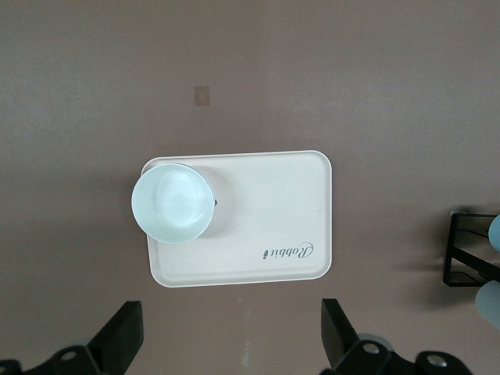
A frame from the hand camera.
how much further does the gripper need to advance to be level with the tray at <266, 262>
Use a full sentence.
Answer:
Depth-wise, along the approach, the tray at <266, 262> lies in front of the fingers by 35.0 centimetres.
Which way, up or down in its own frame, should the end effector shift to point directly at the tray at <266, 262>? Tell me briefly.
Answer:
Move the gripper down.
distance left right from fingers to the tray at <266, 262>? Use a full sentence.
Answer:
The off-center distance of the tray at <266, 262> from the gripper centerline is 3.3 centimetres to the right.
